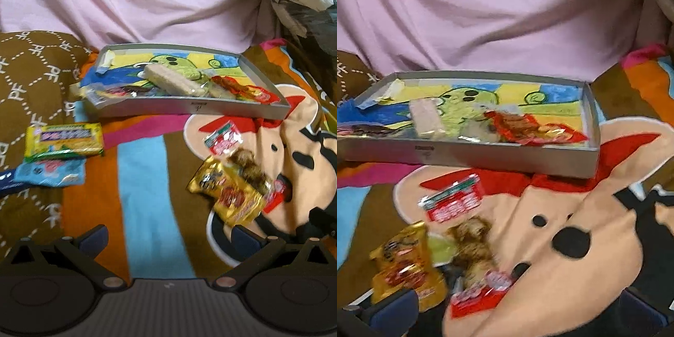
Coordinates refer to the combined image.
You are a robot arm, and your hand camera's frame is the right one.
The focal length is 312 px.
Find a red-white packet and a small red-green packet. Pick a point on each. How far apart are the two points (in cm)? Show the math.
Red-white packet: at (478, 294), depth ≈ 23.9 cm
Small red-green packet: at (455, 199), depth ≈ 31.1 cm
Difference across the image ≈ 8.5 cm
Depth difference = 31.1 − 23.9 = 7.2 cm
Distance = √(difference across the image² + depth difference²) = √(8.5² + 7.2²) = 11.1 cm
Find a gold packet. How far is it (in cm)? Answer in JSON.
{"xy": [405, 265], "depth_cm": 25.2}
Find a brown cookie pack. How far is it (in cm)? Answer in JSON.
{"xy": [474, 244], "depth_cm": 26.9}
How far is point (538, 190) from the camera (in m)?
0.313
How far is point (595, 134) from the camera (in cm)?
34.3
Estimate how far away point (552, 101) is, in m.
0.474
